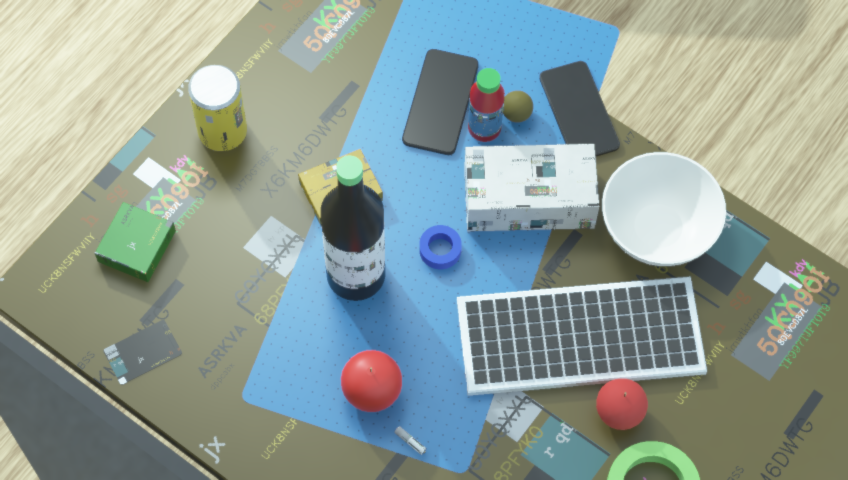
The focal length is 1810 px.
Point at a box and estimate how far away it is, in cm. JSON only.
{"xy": [135, 242], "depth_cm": 231.0}
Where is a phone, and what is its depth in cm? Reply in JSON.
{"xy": [440, 102], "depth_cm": 242.2}
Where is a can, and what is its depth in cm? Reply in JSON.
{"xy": [218, 107], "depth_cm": 228.9}
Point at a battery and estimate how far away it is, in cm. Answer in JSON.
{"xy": [410, 440], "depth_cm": 222.1}
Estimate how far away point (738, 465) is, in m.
2.223
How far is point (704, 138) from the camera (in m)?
3.277
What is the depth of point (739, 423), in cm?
224.6
